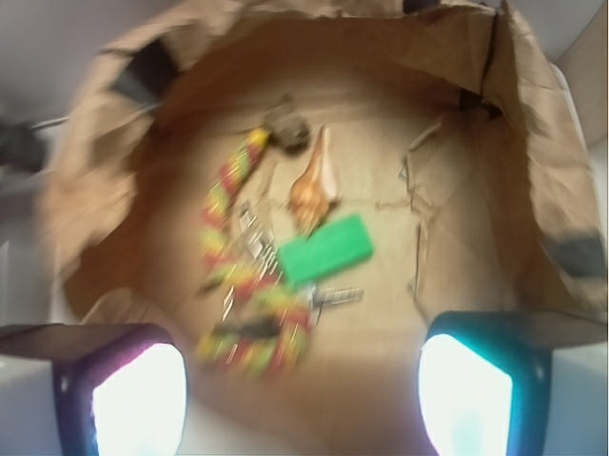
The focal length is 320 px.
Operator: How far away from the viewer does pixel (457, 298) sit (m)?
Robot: ~0.205 m
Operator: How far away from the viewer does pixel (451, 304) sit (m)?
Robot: ~0.204 m
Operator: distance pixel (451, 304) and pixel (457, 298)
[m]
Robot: ~0.006 m
